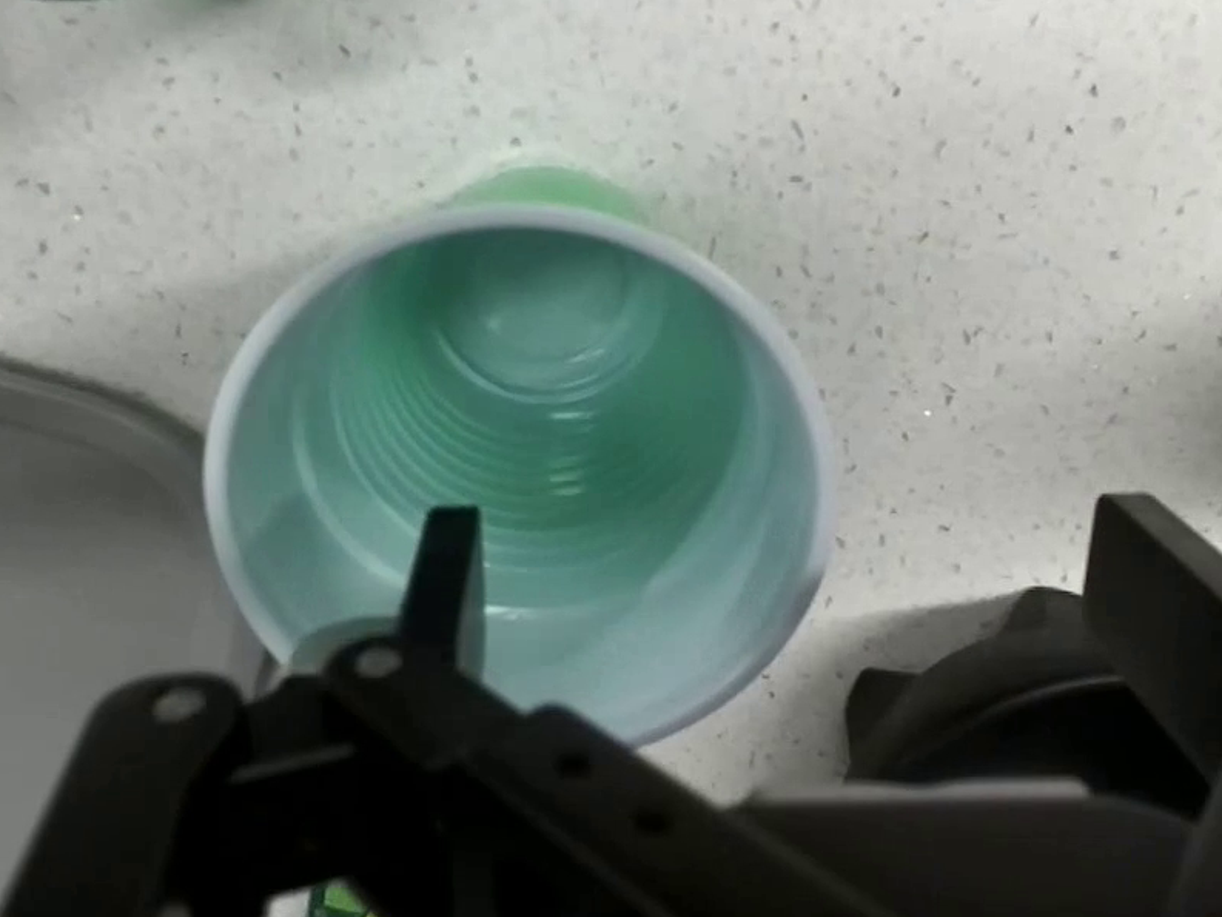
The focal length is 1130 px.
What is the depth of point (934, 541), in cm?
30.2
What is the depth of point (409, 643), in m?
0.12
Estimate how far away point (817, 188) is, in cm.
26.5
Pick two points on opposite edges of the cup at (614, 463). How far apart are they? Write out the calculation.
True size ≈ 8.9 cm
Edges: (222, 381), (831, 509)
Size in the image = sqrt((831 - 222)^2 + (509 - 381)^2) = 622 px
